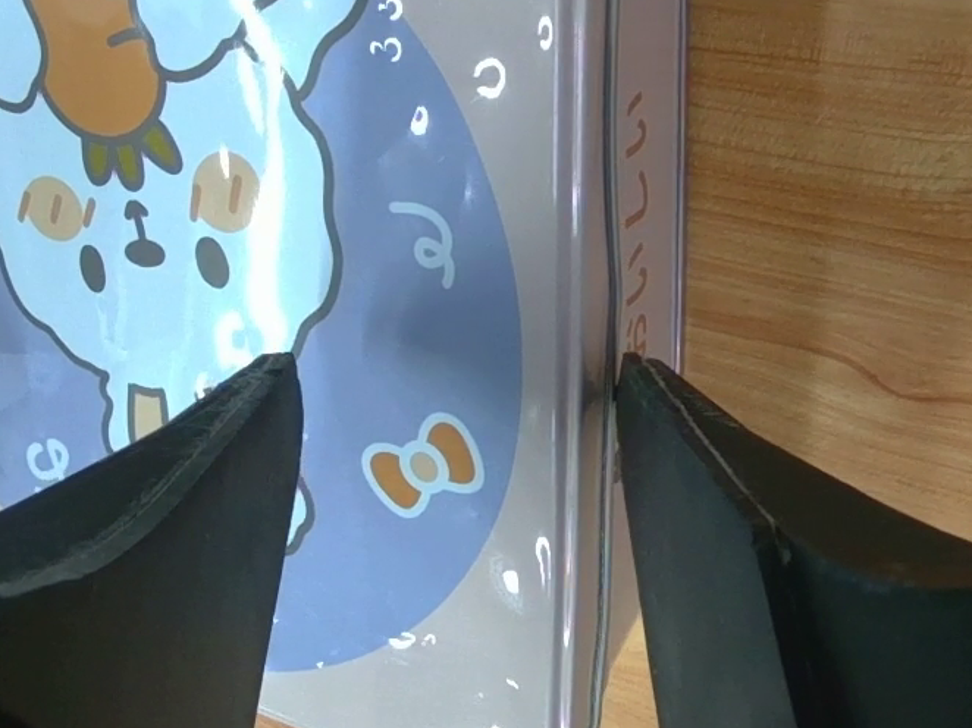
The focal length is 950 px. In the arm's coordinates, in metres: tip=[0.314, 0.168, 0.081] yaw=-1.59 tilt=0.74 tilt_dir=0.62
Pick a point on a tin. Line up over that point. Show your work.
Tin: pixel (238, 9)
Going straight down, the gripper lands at: (459, 372)
Gap right in the picture ~ -0.039 m
Gap up in the picture ~ 0.055 m
Picture right, in the arm's axes = (cos(yaw), sin(yaw)) = (cos(-1.59), sin(-1.59)) = (-0.019, -1.000)
Picture up, in the arm's axes = (-sin(yaw), cos(yaw)) = (1.000, -0.019)
Move = gap right * picture right + gap up * picture up = -0.039 * (-0.019, -1.000) + 0.055 * (1.000, -0.019) = (0.056, 0.038) m
Target = tip + move = (0.314, 0.168) + (0.056, 0.038) = (0.370, 0.206) m
Distance to move = sqrt(0.056**2 + 0.038**2) = 0.068 m
Lined up already (within 0.02 m)? 0.068 >= 0.02, so no
